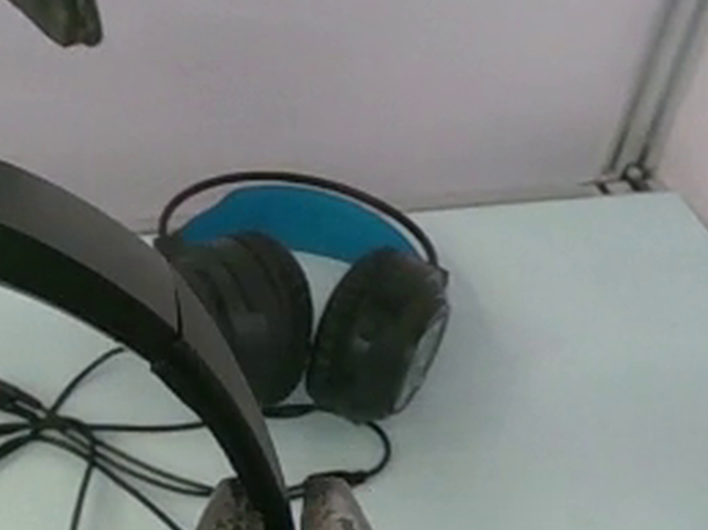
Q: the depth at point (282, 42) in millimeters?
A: Roughly 829 mm.
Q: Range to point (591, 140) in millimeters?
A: Roughly 979 mm.
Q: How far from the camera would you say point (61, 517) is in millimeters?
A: Roughly 609 mm.
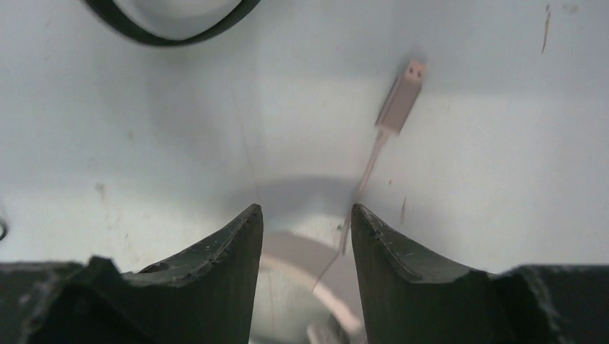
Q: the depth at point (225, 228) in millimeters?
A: Roughly 111 mm.
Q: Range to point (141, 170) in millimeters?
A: Roughly 277 mm.
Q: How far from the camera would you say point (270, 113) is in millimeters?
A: Roughly 231 mm.
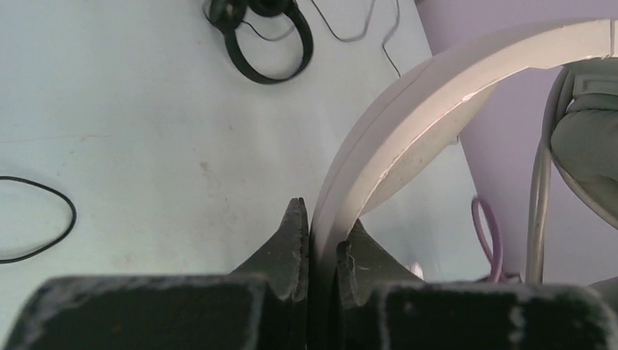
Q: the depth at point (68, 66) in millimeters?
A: Roughly 454 mm.
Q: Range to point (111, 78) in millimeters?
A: Roughly 477 mm.
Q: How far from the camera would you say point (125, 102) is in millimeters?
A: Roughly 478 mm.
